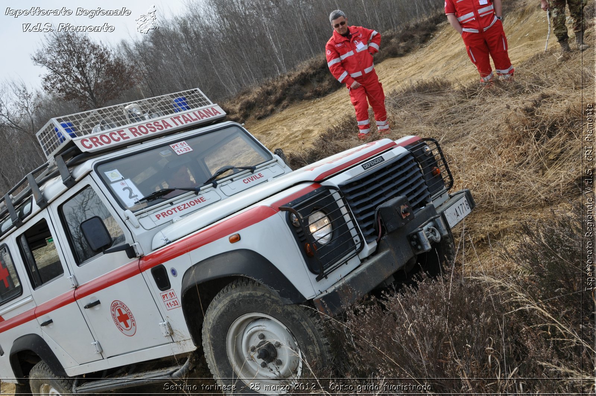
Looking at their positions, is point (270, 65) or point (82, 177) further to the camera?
point (270, 65)

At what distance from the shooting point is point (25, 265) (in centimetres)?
468

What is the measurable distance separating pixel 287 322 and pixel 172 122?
2.56 metres

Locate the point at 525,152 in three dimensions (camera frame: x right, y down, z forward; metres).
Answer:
(2.55, -0.51, 5.26)

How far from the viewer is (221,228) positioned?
9.48 ft

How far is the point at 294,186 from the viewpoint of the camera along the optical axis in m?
3.17

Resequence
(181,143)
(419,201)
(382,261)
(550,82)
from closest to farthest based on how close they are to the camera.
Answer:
(382,261)
(419,201)
(181,143)
(550,82)

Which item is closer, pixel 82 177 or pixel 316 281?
pixel 316 281

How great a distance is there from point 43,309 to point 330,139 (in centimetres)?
589

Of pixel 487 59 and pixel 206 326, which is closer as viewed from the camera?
pixel 206 326

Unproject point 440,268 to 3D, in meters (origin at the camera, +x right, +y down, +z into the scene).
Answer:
(1.03, 0.51, 3.40)

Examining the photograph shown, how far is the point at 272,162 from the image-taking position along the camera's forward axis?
4637 millimetres

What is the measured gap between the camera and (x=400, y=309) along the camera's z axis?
254cm

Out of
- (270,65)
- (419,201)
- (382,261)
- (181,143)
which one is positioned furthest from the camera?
(270,65)

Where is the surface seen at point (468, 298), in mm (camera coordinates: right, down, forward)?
(909, 533, 2504)

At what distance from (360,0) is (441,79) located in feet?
64.6

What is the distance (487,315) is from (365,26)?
25363 millimetres

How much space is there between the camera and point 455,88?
8523 millimetres

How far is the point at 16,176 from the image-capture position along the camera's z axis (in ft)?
107

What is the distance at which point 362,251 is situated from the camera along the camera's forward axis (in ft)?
9.97

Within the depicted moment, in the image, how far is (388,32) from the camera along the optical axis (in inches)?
801

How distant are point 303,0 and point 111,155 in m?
29.2

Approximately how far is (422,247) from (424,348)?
1013mm
